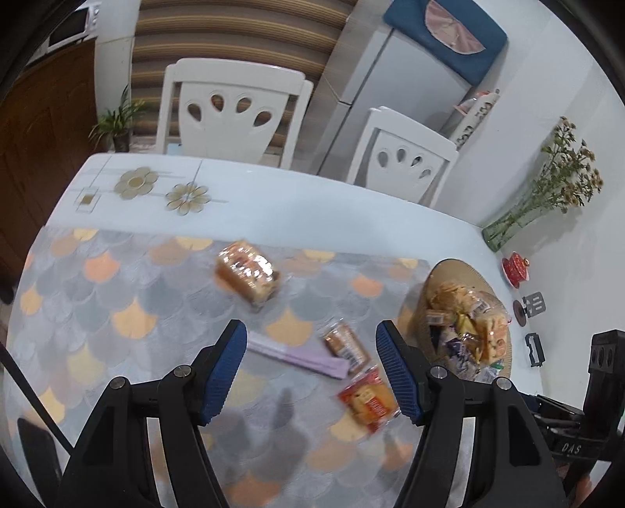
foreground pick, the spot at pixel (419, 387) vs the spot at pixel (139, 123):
The spot at pixel (419, 387)
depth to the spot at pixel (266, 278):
10.9 in
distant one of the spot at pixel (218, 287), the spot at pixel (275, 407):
The spot at pixel (218, 287)
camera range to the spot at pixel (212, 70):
14.8 in
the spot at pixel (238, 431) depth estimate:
7.9 in
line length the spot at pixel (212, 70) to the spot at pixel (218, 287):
19.0 in
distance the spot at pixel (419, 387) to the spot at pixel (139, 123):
75.7 in
